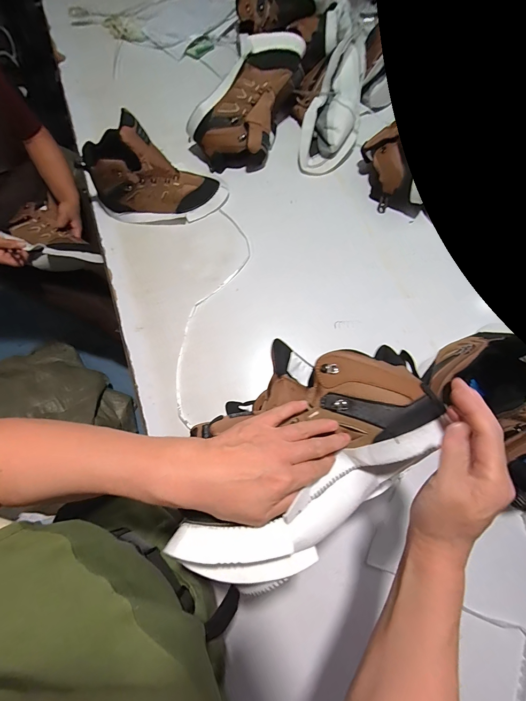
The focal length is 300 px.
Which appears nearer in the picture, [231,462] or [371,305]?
[231,462]

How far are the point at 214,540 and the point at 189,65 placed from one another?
47.85 inches

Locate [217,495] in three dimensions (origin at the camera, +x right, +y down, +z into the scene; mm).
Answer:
(-37, 116, 239)

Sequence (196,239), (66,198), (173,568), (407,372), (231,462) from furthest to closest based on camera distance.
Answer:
(66,198) → (196,239) → (173,568) → (407,372) → (231,462)

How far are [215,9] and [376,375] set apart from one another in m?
1.26

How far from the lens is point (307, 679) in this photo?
0.44 metres

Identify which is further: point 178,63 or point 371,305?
point 178,63

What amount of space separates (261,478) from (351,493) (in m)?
0.11

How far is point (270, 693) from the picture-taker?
42.8cm

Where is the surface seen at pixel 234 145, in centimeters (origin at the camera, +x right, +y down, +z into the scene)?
(-6.4, -47.0, 68.3)

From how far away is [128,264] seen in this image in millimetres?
661

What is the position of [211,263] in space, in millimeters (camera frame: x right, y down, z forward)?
(-112, -191, 652)

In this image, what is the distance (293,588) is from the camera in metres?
0.48

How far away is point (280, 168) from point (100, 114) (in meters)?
0.73

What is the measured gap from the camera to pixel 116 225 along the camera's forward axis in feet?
2.26

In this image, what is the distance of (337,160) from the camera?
71.9cm

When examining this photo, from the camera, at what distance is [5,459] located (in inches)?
9.56

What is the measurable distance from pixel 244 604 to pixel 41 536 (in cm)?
39.9

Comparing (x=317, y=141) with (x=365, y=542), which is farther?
(x=317, y=141)

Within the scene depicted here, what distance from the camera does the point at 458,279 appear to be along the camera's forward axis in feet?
2.05

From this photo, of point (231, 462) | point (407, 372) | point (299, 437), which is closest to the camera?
point (231, 462)

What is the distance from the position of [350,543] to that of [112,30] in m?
1.51

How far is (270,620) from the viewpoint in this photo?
0.46 metres
